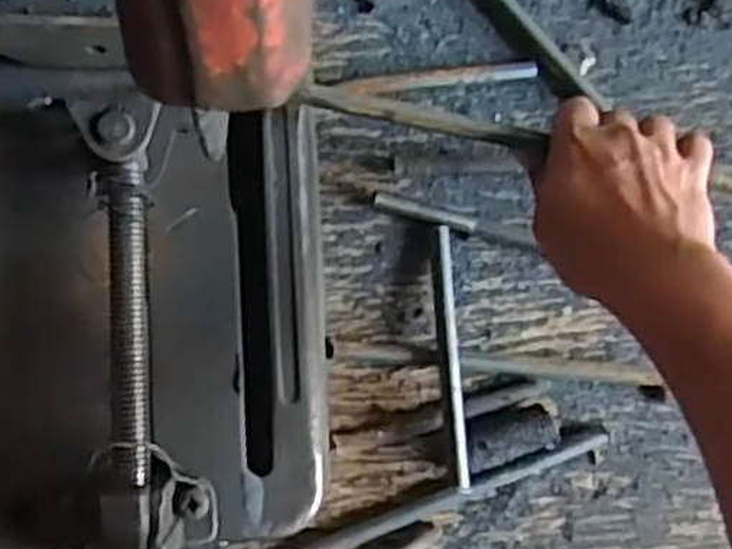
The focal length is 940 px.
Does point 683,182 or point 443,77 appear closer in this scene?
point 683,182

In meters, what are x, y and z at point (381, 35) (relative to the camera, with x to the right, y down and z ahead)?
(0.010, -0.146, 0.575)

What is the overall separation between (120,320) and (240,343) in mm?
68

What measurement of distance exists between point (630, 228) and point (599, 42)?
0.713 ft

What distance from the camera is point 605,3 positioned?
0.59 metres

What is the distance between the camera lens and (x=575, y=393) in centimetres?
56.2

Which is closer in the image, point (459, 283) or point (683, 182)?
point (683, 182)

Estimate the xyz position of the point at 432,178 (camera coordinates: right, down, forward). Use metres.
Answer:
(0.040, -0.058, 0.564)

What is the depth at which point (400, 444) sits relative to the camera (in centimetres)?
55.3

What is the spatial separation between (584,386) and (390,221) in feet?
0.50

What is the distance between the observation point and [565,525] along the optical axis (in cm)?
55.6

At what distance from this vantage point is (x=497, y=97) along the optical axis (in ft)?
1.90

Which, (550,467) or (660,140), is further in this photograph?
(550,467)

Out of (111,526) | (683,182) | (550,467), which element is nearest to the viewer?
(111,526)

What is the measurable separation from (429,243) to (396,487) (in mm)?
145

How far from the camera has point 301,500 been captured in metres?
0.47

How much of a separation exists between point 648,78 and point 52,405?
40.1 cm

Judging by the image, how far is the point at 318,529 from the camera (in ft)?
1.78

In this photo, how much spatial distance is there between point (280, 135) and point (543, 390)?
216mm

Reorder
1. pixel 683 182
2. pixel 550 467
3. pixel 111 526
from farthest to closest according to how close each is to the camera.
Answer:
pixel 550 467 > pixel 683 182 > pixel 111 526

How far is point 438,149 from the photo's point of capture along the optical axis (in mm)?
570

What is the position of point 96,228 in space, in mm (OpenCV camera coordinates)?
(-135, -23, 471)

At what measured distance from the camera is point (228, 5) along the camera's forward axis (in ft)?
0.44
